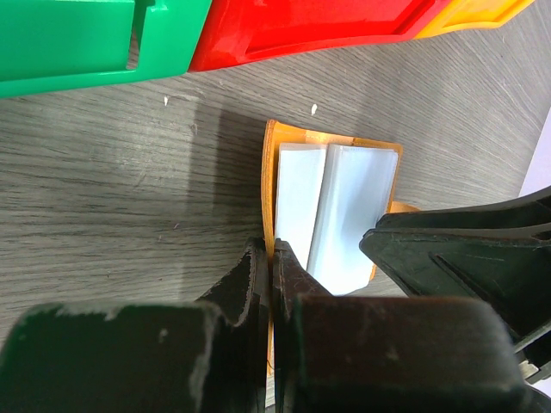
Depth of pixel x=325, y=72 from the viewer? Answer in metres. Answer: 0.17 m, roughly.
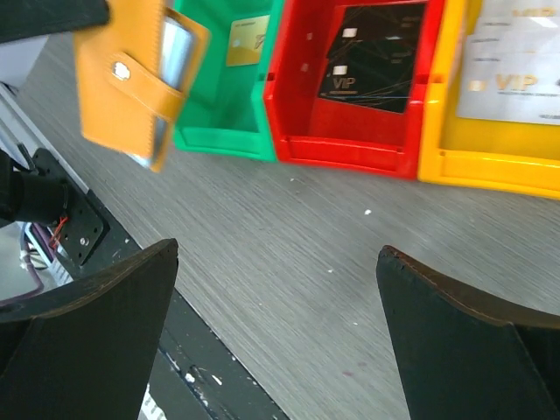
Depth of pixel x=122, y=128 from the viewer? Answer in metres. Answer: 0.23 m, roughly.
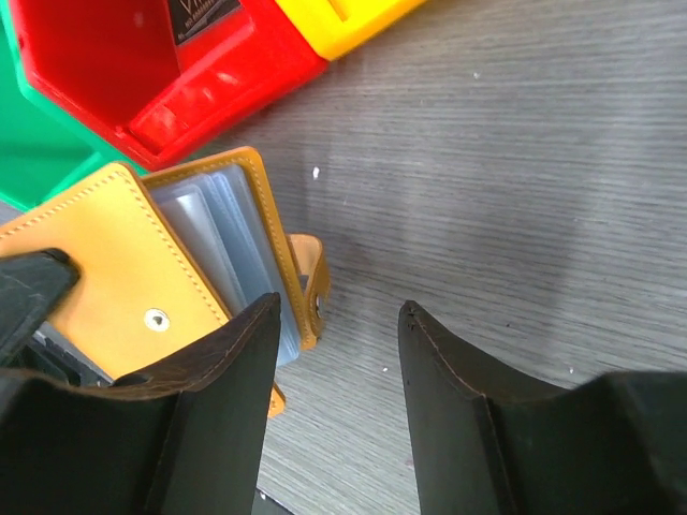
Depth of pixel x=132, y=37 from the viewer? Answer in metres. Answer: 0.22 m, roughly.
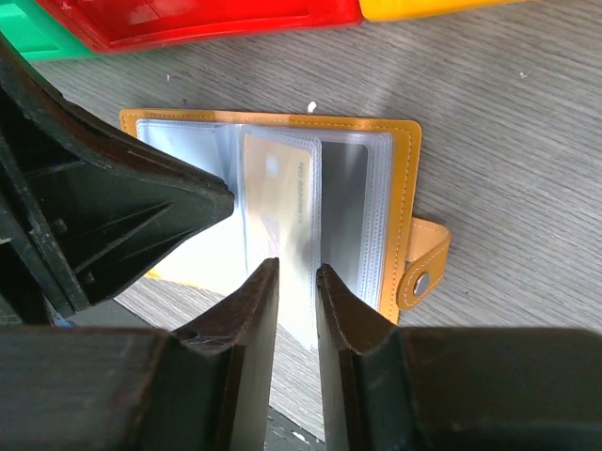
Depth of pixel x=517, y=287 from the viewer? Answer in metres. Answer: 0.16 m, roughly.
